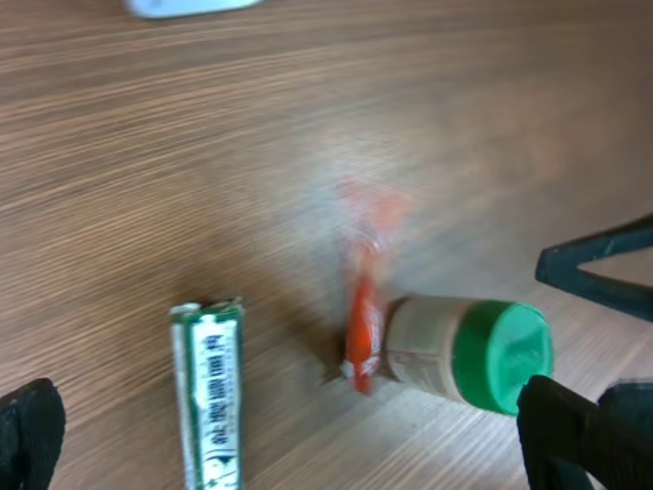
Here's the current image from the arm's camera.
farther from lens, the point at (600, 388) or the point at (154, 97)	point at (600, 388)
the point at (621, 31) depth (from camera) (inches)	21.1
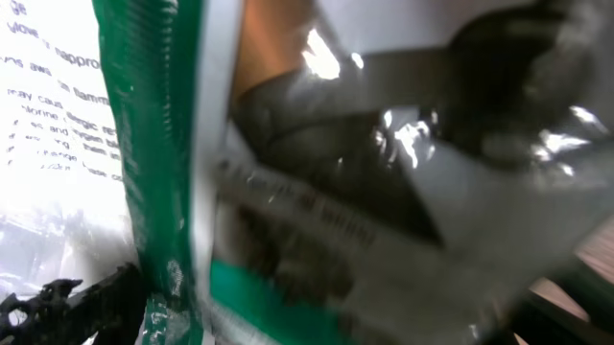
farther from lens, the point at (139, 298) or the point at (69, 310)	point at (139, 298)
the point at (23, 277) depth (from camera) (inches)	4.1
